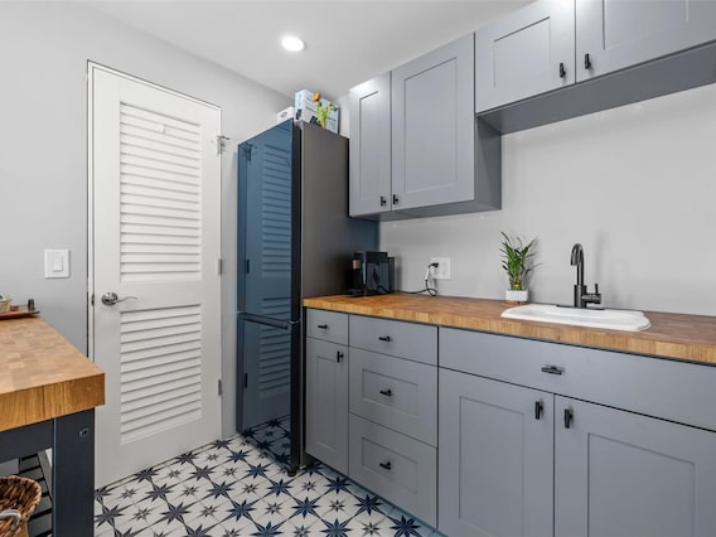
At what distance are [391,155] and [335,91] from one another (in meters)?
0.98

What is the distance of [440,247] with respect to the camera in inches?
88.4

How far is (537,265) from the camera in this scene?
1849 millimetres

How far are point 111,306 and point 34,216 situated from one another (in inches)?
20.9

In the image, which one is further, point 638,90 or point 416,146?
point 416,146

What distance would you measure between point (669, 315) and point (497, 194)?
0.90 meters

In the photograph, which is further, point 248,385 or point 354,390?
point 248,385

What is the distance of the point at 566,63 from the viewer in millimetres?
1412

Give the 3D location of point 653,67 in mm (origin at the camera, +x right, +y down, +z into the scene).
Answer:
(1044, -710, 1289)

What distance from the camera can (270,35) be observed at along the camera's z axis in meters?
2.06

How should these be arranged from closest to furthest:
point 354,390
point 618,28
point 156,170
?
point 618,28, point 354,390, point 156,170

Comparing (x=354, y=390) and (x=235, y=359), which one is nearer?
(x=354, y=390)

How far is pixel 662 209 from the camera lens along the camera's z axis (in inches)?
59.1

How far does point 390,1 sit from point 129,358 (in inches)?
88.6

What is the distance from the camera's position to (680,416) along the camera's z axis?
3.17ft

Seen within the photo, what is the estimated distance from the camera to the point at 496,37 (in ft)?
5.29

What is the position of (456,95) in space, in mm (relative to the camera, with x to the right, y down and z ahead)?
(469, -820, 1754)

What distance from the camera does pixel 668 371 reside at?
979mm

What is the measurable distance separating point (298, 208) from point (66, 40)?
1.33 metres

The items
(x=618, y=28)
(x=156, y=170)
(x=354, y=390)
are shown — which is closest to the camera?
(x=618, y=28)

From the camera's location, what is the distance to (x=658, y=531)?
1.01m

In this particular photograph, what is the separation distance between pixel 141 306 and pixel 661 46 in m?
2.54

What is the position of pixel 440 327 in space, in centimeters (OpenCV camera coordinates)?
(33, 23, 147)
